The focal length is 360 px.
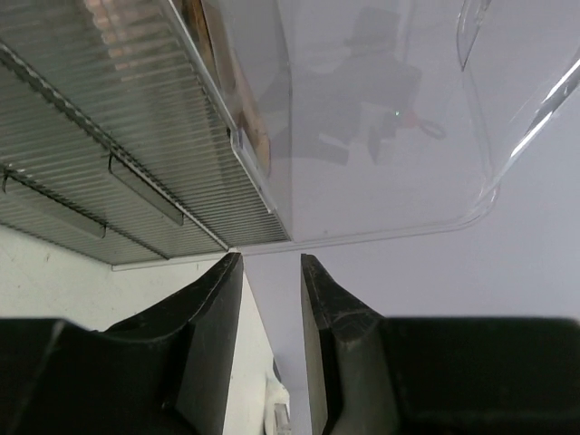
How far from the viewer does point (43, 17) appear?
0.10 m

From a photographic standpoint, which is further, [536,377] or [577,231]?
[577,231]

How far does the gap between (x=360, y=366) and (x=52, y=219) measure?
209mm

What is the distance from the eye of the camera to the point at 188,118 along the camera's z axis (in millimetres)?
132

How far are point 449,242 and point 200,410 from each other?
2.225 feet

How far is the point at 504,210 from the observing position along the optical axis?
0.62 meters

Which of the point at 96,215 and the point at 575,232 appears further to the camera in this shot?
the point at 575,232

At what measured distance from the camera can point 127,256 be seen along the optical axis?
0.912 feet

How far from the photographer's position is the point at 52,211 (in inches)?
7.37

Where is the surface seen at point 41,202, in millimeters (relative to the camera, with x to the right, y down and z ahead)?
(-123, -9, 179)

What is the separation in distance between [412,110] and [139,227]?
30.6cm

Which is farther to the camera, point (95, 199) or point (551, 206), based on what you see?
point (551, 206)

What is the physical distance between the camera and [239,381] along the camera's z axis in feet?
2.00

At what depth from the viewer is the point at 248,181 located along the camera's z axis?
178 mm

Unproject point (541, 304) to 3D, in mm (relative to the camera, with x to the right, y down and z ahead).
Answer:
(557, 181, 758)

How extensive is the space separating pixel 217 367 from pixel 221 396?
0.01 meters

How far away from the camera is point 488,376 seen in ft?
0.10
